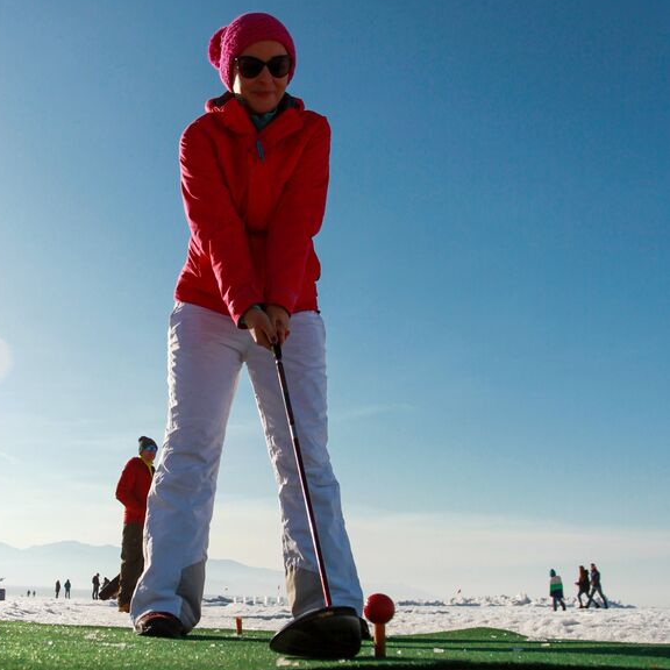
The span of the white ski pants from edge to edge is 0.49 m.
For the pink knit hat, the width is 0.24 m.
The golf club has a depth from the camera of 2.01 m.
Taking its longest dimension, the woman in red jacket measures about 1.80 m.
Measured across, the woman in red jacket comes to 0.43 m.
